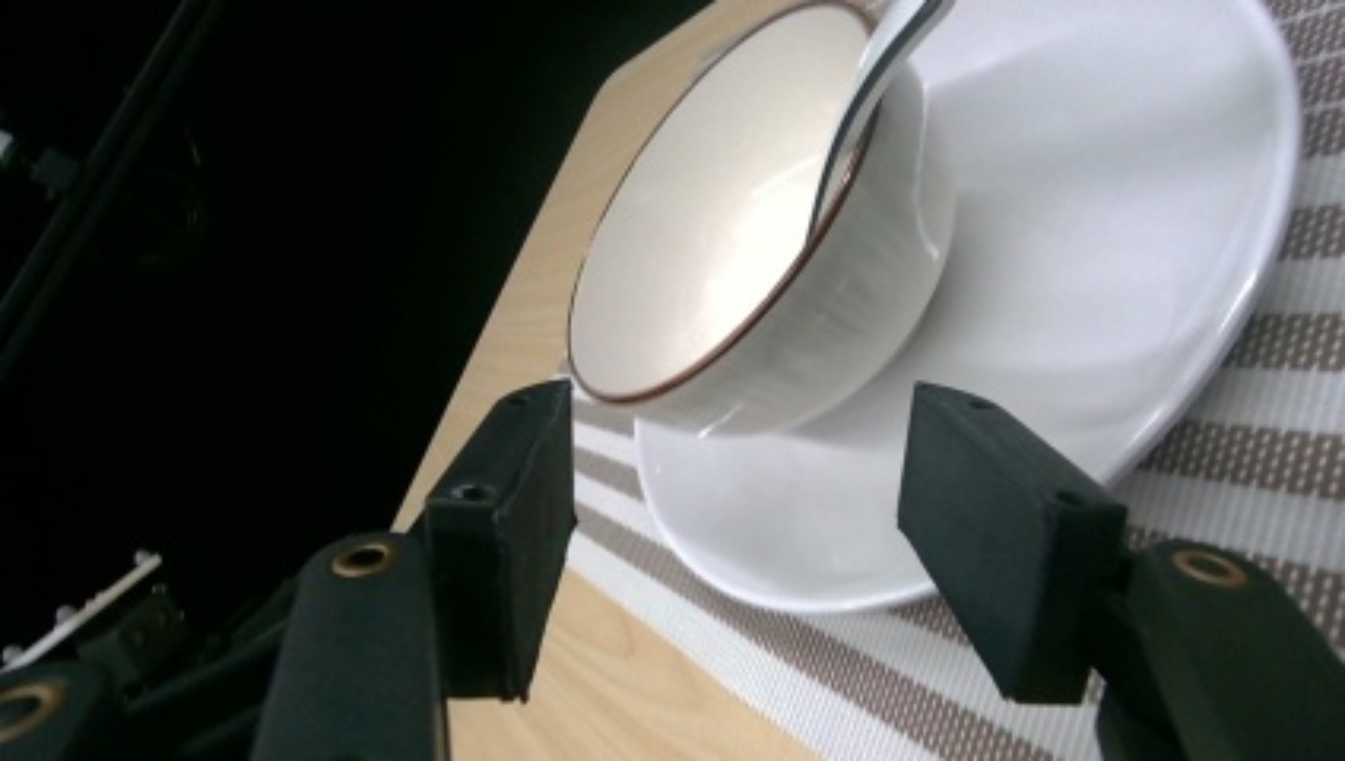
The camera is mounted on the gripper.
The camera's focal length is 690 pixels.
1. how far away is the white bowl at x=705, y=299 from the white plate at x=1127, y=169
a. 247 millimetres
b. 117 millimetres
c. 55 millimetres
b. 117 millimetres
